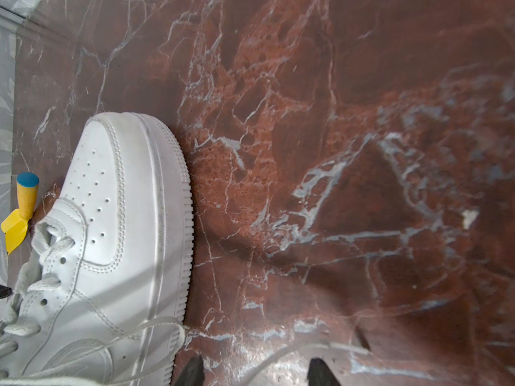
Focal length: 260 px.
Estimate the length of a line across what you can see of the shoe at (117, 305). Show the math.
True span ~ 11.2 cm
Edge pixels: (31, 258), (183, 341)
Span in pixels = sqrt((183 - 31)**2 + (341 - 258)**2) = 173 px
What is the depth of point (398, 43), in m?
0.11
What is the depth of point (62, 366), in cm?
15.1
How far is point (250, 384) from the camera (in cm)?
15.8
